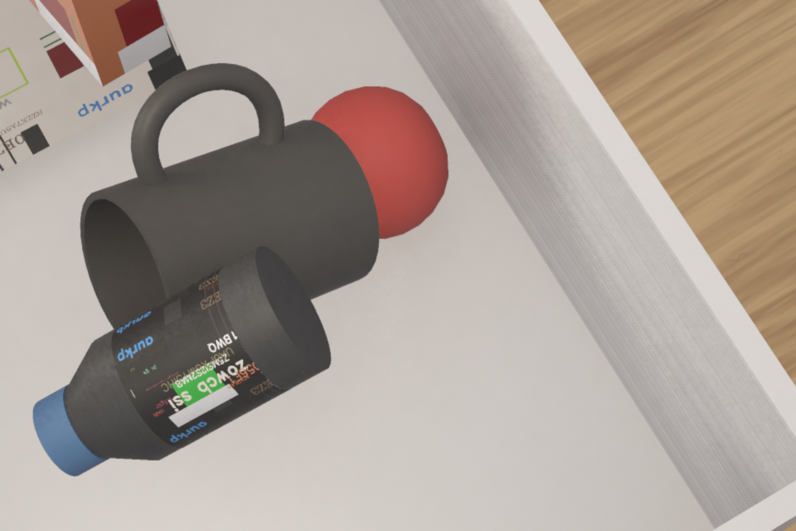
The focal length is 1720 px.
(1) Of the two, the bottle at (186,367) and the spot at pixel (340,429), which is closest to the camera?
Solution: That would be the bottle at (186,367).
(2) Of the two, the spot at pixel (566,256) and the spot at pixel (317,346), which is closest to the camera?
Solution: That would be the spot at pixel (317,346).
(3) The mug at (228,203) — depth (millimeters)?
Solution: It's 626 millimetres away.
(4) In three-dimensional space, how far apart are the spot at pixel (211,311) and the spot at pixel (340,429) (millimeters)?
Solution: I get 158 millimetres.
(5) depth of the spot at pixel (338,245)
I need it in millimeters.
Solution: It's 649 millimetres away.
(6) What's the depth of the spot at pixel (211,311) in this frame (millimeters)?
Solution: Around 571 millimetres.
(7) How far apart are the bottle at (186,367) and the mug at (228,203) in real space, point to point (millimeters)?
Solution: They're about 79 millimetres apart.
